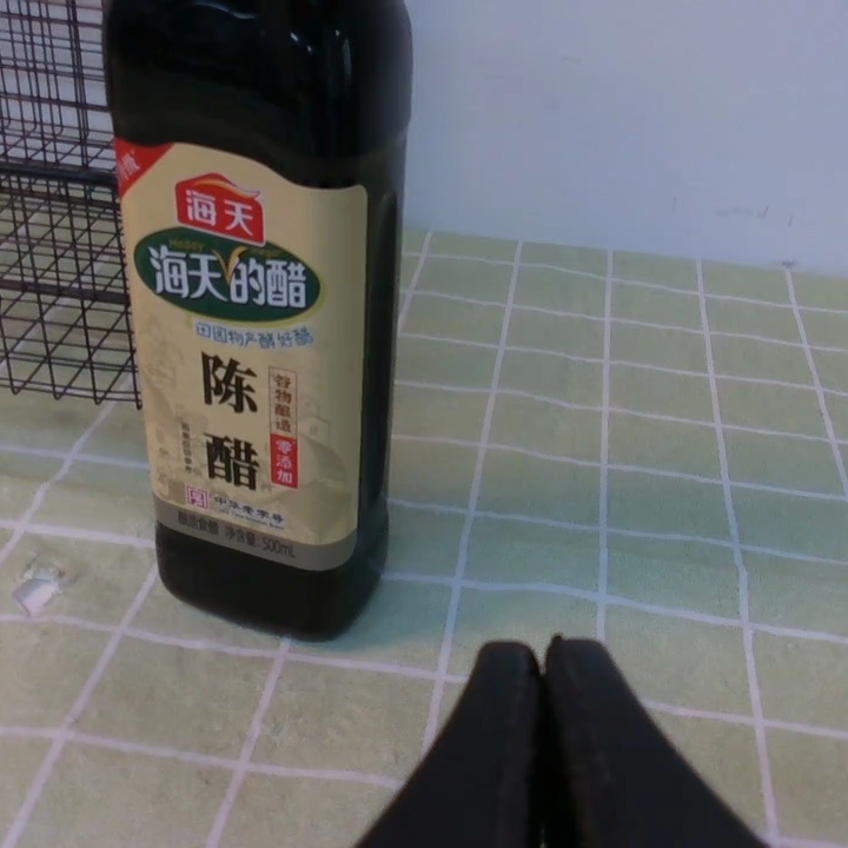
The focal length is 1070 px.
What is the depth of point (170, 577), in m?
0.34
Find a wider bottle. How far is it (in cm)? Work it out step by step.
Position in the image: (256, 355)
Endpoints: (130, 319), (396, 319)
Apparent size = 396 − 130 = 266 px
Physical size ≈ 7.0 cm
Distance from the camera = focal length × physical size / apparent size = 1070 × 7.0 / 266 = 28.2 cm
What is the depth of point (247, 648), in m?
0.33
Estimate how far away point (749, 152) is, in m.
0.56
